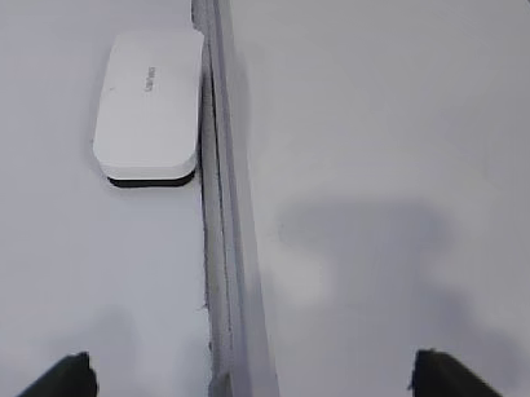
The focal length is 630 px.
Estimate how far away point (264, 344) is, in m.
0.324
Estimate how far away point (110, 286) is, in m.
0.343
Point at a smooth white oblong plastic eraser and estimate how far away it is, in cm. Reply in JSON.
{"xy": [146, 133], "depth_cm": 38.1}
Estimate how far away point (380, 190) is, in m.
0.383
